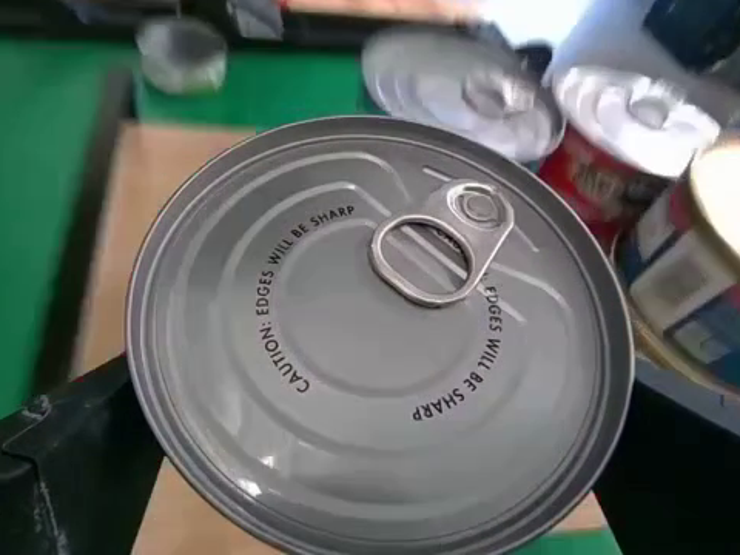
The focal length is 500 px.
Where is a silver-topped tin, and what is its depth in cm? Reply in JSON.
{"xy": [375, 322], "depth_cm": 8.3}
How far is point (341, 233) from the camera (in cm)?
9.1
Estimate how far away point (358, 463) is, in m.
0.075
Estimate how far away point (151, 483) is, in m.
0.089
